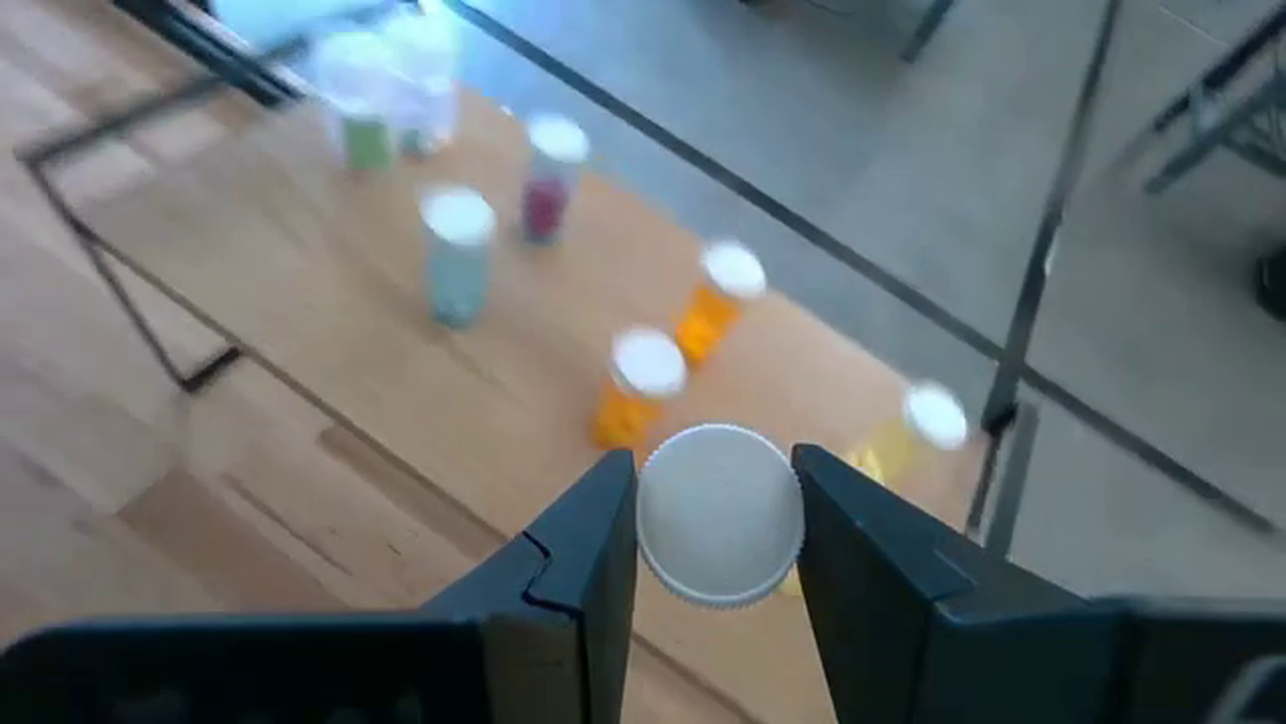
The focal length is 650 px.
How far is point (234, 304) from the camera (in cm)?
27.1
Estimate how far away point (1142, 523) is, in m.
1.71
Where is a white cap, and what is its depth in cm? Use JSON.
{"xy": [720, 501], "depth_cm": 9.7}
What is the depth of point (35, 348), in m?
0.38
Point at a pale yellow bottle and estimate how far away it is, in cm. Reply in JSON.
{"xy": [921, 433], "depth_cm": 26.3}
